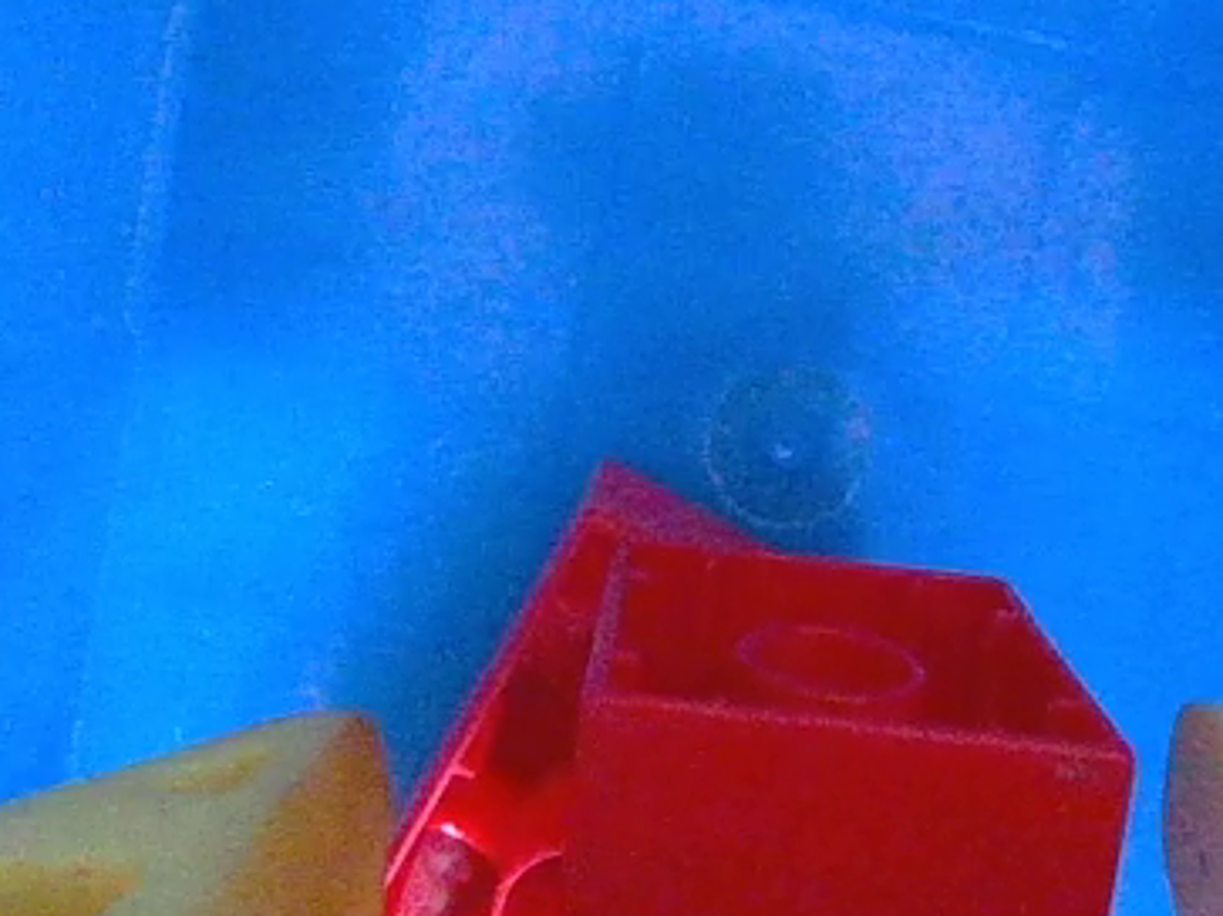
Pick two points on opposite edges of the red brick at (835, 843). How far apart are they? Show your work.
Real size ≈ 3.1 cm
Edges: (576, 813), (1118, 877)
Size in the image = √((1118 − 576)² + (877 − 813)²) = 546 px
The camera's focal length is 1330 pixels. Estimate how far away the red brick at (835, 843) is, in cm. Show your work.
Distance = focal length × real size ÷ size in the image = 1330 × 3.1 ÷ 546 = 7.6 cm
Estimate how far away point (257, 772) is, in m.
0.080
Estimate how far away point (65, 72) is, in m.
0.108
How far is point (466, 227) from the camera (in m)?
0.124
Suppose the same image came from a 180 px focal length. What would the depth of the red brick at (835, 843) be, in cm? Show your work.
Distance = focal length × real size ÷ size in the image = 180 × 3.1 ÷ 546 = 1.0 cm
